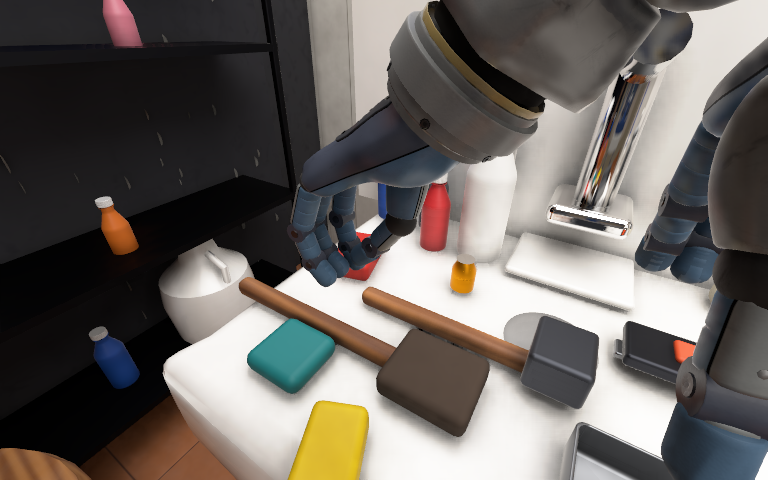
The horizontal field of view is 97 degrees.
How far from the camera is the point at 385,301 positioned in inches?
16.39

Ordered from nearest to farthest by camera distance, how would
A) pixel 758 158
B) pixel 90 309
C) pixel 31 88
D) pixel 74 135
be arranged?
pixel 758 158
pixel 31 88
pixel 74 135
pixel 90 309

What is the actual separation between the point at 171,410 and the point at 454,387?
1.305 meters

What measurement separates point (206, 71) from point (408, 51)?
124.1 centimetres

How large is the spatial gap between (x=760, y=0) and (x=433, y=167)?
1.496 feet

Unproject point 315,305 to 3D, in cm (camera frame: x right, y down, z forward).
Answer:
(-8.9, 8.5, 43.9)

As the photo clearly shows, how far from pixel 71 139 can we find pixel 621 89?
3.824ft

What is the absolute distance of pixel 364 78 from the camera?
603mm

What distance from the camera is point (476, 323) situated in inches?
16.29

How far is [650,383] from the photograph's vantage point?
34.5cm

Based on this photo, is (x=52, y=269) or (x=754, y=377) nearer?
(x=754, y=377)

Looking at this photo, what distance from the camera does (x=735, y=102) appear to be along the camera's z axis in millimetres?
85

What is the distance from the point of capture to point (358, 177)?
160 mm

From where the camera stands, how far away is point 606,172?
0.418 m

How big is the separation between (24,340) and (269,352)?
1.007m

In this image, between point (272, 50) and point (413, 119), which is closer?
point (413, 119)

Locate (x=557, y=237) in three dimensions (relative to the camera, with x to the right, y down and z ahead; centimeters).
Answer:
(28.0, -0.4, 54.9)

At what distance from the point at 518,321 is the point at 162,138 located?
3.706ft

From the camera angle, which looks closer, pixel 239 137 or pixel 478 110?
pixel 478 110

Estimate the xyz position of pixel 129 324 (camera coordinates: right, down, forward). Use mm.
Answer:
(-835, 277, 1116)

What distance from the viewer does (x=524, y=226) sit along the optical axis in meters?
0.570

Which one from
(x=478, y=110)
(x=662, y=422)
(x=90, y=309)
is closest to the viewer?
(x=478, y=110)

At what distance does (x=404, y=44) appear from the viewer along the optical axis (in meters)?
0.117
